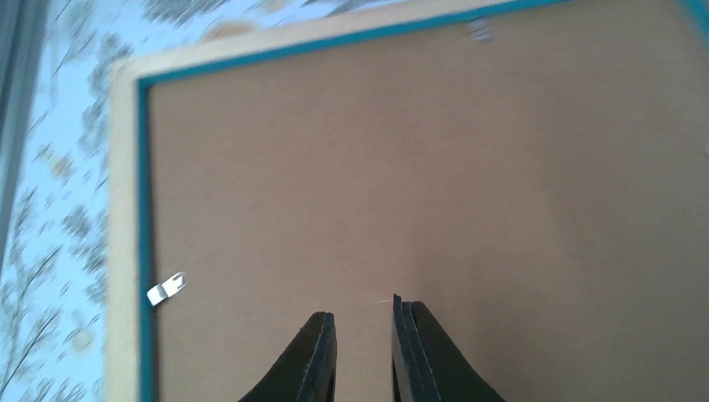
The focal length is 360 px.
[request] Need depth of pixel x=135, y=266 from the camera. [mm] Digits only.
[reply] 162
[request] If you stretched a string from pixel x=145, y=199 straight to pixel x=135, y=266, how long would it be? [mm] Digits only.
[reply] 35
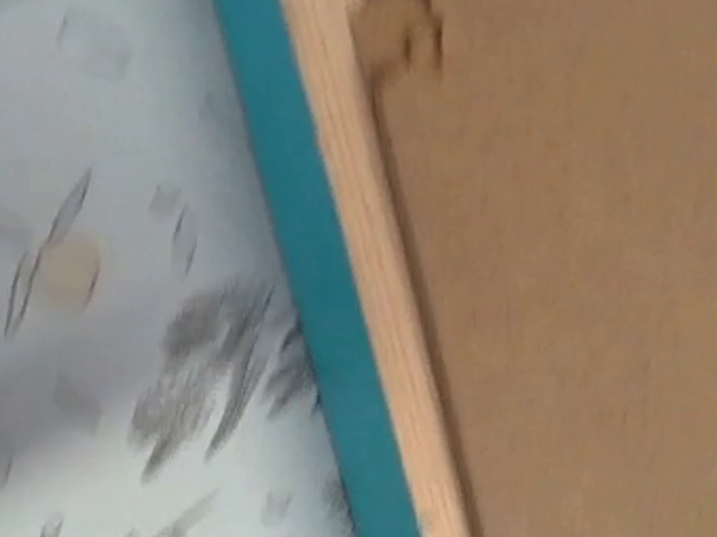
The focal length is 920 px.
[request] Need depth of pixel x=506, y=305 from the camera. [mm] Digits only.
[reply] 163
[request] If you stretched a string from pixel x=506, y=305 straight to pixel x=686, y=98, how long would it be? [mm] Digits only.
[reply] 60
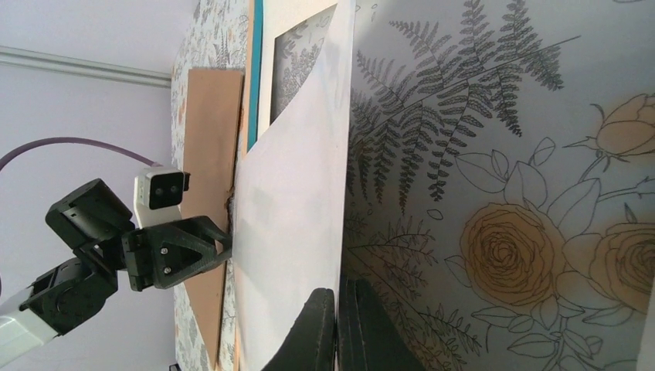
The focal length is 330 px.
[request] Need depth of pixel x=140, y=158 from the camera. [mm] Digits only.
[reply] 819
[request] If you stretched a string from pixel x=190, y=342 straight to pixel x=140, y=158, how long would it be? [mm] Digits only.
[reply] 464
